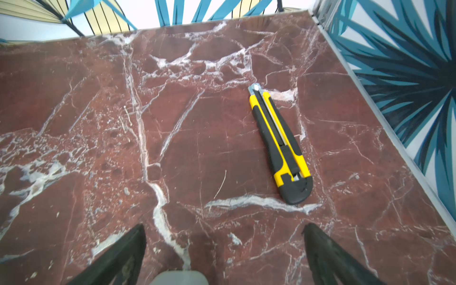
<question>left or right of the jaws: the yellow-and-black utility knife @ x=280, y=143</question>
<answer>Right</answer>
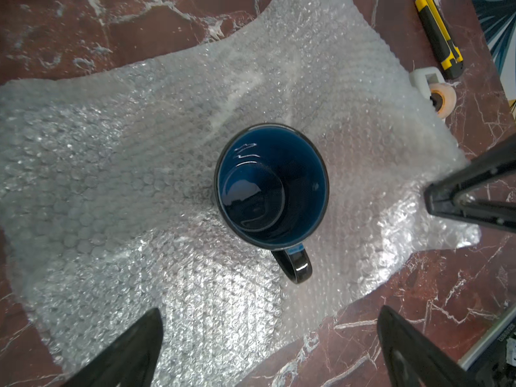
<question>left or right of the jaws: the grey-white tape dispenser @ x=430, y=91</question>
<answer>Right</answer>
